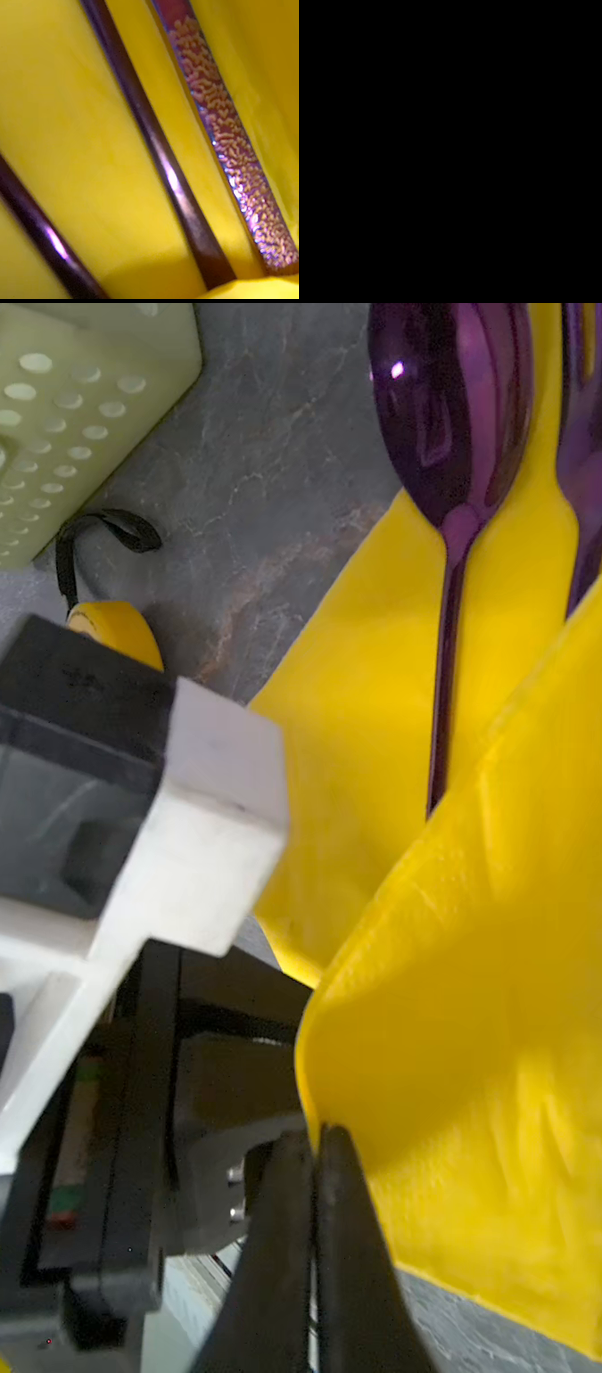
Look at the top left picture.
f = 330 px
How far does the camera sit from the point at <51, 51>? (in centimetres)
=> 7.6 centimetres
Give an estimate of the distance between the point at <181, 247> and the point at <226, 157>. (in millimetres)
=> 27 millimetres
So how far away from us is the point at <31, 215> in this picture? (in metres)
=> 0.079 metres
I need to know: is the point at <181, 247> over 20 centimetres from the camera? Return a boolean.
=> false
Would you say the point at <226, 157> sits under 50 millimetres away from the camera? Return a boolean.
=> false
